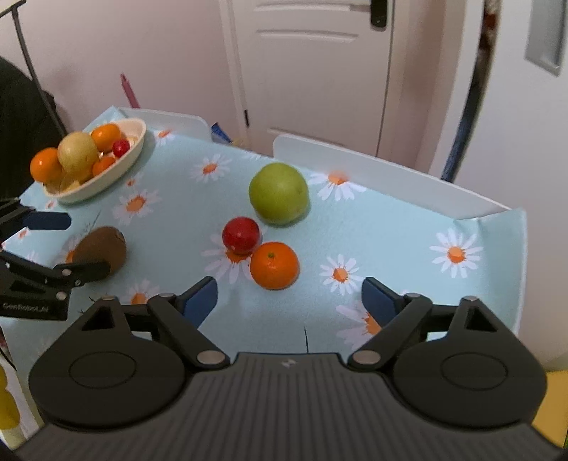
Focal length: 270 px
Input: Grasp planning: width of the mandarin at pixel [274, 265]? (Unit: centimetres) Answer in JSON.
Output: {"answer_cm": 3.7}
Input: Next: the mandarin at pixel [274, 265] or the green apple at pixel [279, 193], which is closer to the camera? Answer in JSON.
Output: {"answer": "mandarin"}
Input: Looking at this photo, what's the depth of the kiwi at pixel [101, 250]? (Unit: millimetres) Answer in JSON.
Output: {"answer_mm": 198}
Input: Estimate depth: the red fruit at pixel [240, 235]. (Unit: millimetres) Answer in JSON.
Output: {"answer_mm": 212}
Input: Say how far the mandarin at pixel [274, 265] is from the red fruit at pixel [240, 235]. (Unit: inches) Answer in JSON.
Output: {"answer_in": 1.7}
